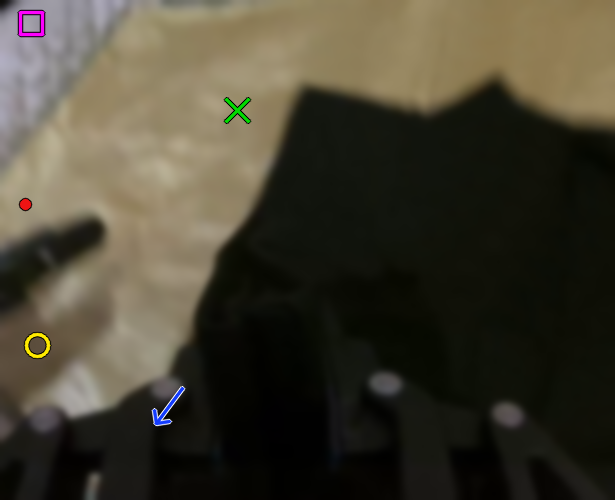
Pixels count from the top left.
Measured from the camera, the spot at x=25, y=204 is 0.314 m away.
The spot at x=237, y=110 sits 0.309 m from the camera.
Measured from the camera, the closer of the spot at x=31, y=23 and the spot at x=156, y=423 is the spot at x=156, y=423.
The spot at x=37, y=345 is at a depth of 0.209 m.
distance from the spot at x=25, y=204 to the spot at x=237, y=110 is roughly 0.225 m
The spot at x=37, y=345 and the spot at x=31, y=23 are 0.394 m apart.
